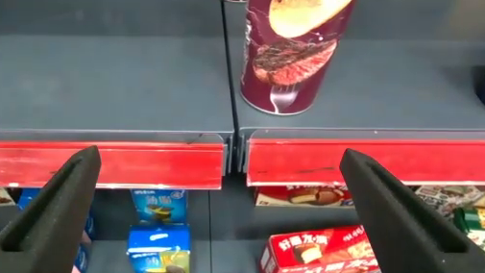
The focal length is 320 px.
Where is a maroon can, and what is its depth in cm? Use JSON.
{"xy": [296, 22], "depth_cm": 19.3}
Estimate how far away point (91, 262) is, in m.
0.547
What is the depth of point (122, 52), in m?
0.302
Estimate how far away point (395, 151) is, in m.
0.240
